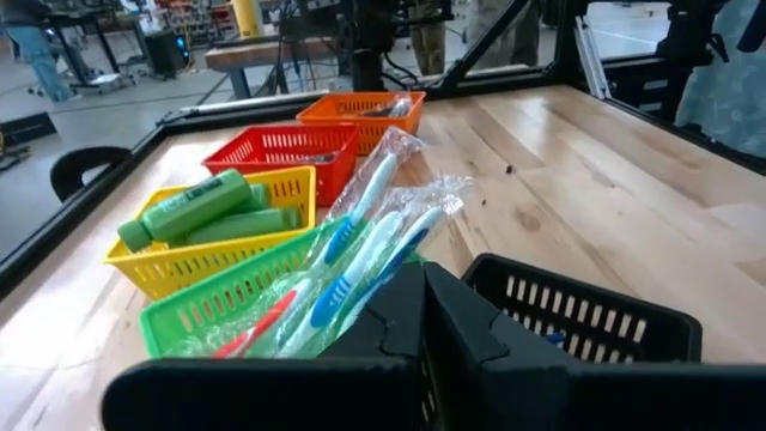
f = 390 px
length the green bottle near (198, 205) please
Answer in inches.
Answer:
4.0 inches
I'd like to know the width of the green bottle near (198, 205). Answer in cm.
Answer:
3.0 centimeters
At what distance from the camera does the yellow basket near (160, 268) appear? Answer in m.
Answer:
0.294 meters
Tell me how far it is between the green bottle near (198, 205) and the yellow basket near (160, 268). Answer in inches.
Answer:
2.2 inches
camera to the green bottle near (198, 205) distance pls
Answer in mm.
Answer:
310 millimeters
